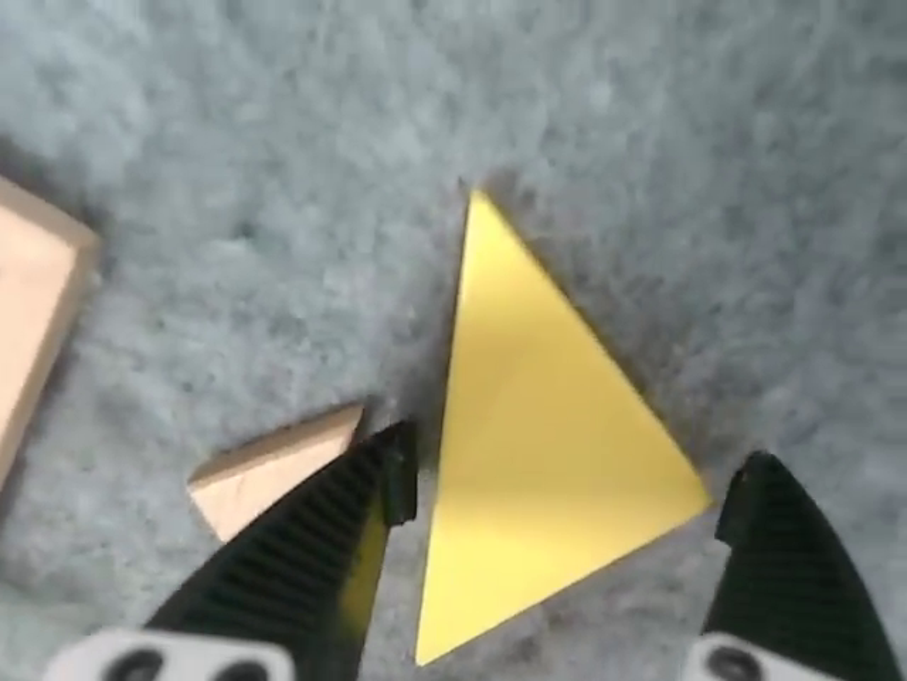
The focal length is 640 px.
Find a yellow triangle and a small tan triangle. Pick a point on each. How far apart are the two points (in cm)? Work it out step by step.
Yellow triangle: at (561, 475), depth ≈ 11.4 cm
Small tan triangle: at (237, 485), depth ≈ 11.6 cm
Difference in the image plane ≈ 5.9 cm
Depth difference = 11.6 − 11.4 = 0.2 cm
Total distance = √(difference in the image plane² + depth difference²) = √(5.9² + 0.2²) = 5.9 cm
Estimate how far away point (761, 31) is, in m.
0.09
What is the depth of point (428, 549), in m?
0.12
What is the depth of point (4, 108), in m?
0.10
